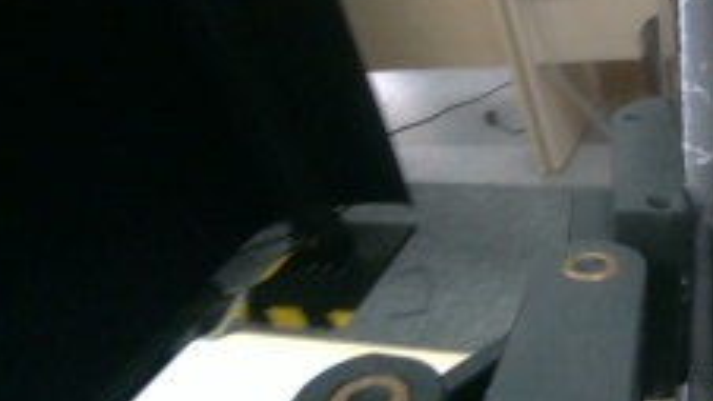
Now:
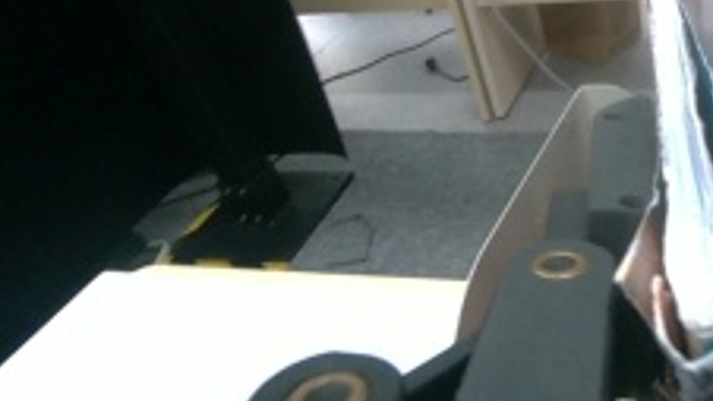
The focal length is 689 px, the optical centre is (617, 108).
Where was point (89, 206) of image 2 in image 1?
[175, 256]
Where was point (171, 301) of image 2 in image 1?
[251, 371]
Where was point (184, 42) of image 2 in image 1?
[264, 102]
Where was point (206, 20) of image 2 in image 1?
[284, 81]
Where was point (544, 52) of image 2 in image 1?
[599, 106]
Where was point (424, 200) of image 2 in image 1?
[482, 253]
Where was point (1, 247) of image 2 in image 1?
[98, 294]
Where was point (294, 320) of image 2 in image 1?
hidden
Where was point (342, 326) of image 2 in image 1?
out of view
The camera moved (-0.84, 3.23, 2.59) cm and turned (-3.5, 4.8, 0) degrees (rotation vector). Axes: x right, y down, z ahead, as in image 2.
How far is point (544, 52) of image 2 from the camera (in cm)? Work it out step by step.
In image 1: (599, 106)
Lens distortion: small
Without the rotation = (599, 106) rotated by (3.5, -4.8, 0) degrees = (541, 64)
Shift in y = 64 - 52 = 12 px
Pixels from centre = 64 - 108 = -44 px
Depth = (focal length * move down - pixels from centre * move ahead) / shift = (689 * 3.23 - (-44) * 2.59) / 12 = (2225.47 - (-113.96)) / 12 = 2339.43 / 12 = 195.0 cm
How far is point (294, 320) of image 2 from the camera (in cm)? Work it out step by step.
In image 1: hidden, so can't triangulate
Depth by eye ≈ 43.4 cm
